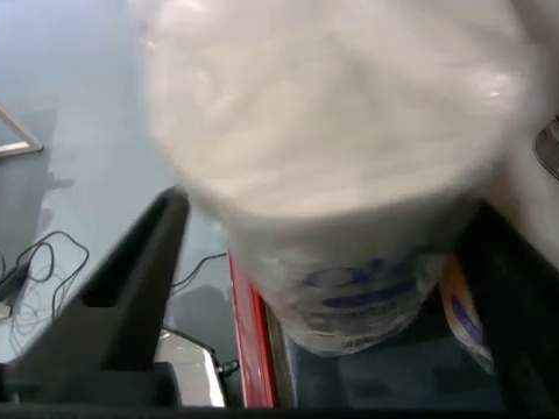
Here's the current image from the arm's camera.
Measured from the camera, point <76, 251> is one hundred twenty-five centimetres away.
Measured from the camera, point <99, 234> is one hundred twenty-six centimetres away.
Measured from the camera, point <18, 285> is one hundred twenty-two centimetres away.
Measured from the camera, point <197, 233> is one hundred twenty-five centimetres away.
